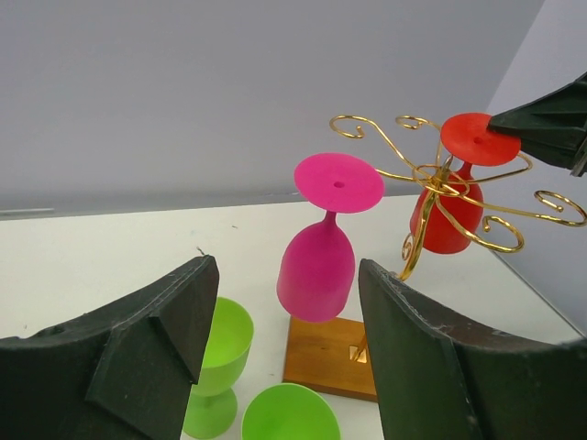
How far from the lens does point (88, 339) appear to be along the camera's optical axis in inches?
2.48

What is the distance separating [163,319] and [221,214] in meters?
0.696

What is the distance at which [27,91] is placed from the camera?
0.559m

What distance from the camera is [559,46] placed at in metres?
0.751

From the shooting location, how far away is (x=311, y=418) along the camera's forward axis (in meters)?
0.314

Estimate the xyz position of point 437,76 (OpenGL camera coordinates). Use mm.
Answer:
(314, 331, -803)

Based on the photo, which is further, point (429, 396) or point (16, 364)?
point (429, 396)

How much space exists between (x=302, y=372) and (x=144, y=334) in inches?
17.90

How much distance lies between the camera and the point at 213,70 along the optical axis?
63.4cm

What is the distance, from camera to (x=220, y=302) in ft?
1.255

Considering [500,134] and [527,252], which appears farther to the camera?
[527,252]

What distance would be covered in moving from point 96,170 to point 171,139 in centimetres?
15.4

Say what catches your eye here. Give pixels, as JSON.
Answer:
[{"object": "rack", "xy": [431, 175]}, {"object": "pink glass", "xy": [316, 266]}]

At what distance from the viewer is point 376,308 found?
11.1cm

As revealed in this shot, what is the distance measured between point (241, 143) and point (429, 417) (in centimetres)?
72.7

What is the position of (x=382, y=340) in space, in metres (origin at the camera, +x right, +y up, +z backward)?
(0.025, -0.034, -0.104)

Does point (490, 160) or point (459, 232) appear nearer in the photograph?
point (490, 160)

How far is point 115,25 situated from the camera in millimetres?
540
